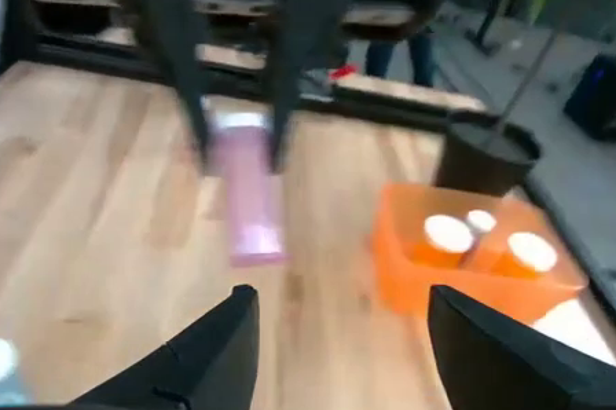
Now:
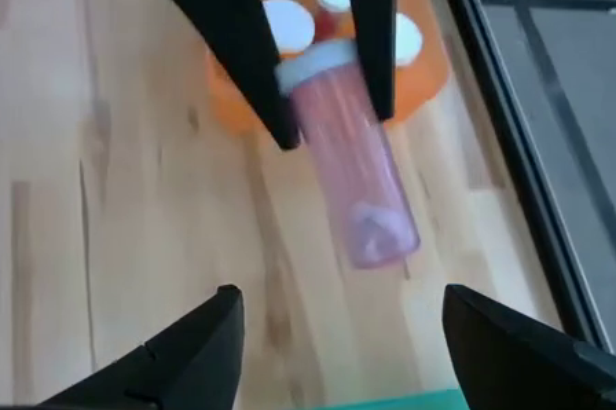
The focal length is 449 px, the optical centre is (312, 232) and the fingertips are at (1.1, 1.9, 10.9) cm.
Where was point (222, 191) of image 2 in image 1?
[388, 355]
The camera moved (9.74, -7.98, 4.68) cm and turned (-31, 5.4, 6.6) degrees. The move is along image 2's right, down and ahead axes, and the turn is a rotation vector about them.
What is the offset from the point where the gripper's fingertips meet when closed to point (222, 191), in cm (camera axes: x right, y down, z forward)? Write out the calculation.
Match in image 1: (388, 355)
Lens distortion: small
Without the rotation = (388, 355) rotated by (31, -5.4, -6.6) degrees = (344, 99)
Disparity in x = 344 − 222 = 122 px
Pixels from centre = 344 − 312 = 32 px
Depth = (focal length × move right − pixels from centre × move ahead) / disparity = (449 × 9.74 − 32 × 4.68) / 122 = (4373.26 − 149.76) / 122 = 4223.5 / 122 = 34.6 cm
Right of the camera = (x − centre x) × depth / focal length = (222 − 312) × 34.6 / 449 = -6.9 cm
Down from the camera = (y − centre y) × depth / focal length = (191 − 232) × 34.6 / 449 = -3.2 cm
Offset = (right, down, depth) − fingertips = (-6.9, -3.2, 34.6) − (1.1, 1.9, 10.9) = (-8.0, -5.1, 23.7) cm
Between the fingers? no
